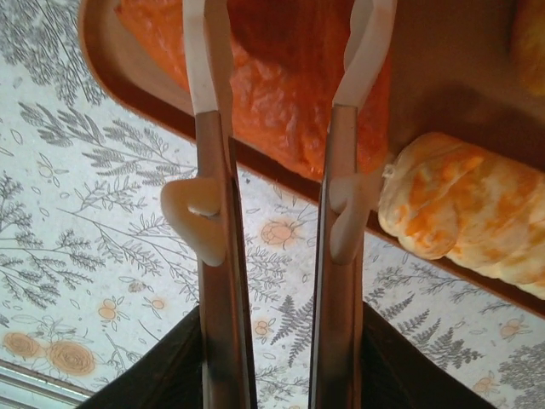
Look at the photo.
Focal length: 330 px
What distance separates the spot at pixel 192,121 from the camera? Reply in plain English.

Roughly 18.1 cm from the viewpoint.

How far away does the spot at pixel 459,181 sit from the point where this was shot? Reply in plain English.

The depth is 14.7 cm.

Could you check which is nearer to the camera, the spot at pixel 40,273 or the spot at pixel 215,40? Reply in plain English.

That's the spot at pixel 215,40.

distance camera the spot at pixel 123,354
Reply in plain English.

Looks like 26.6 cm.

